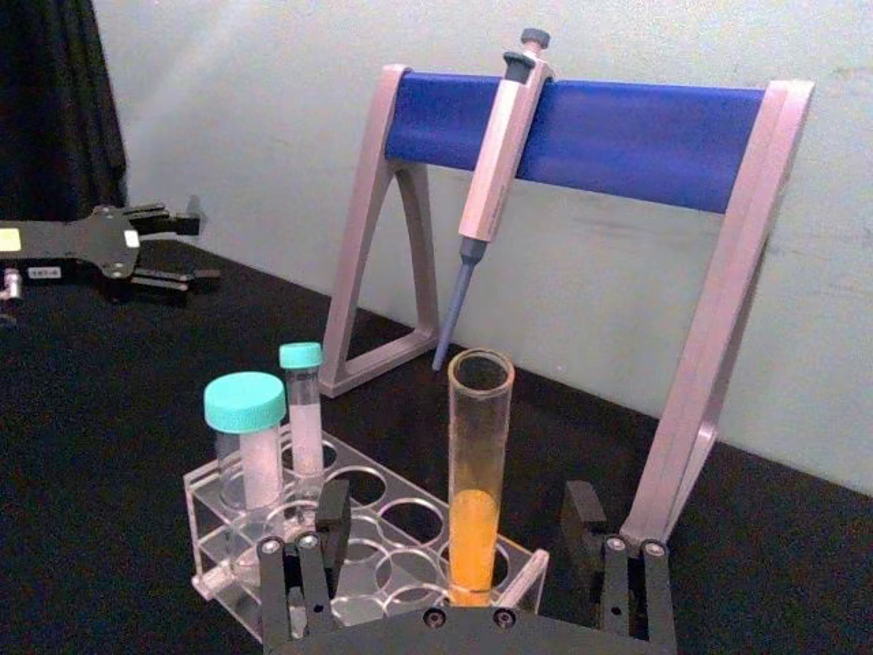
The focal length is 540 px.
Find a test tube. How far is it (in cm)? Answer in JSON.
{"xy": [479, 464], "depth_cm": 16.3}
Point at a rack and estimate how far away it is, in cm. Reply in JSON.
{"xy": [218, 546], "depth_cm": 26.5}
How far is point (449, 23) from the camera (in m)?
0.497
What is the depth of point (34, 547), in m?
0.307
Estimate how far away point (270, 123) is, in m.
0.677
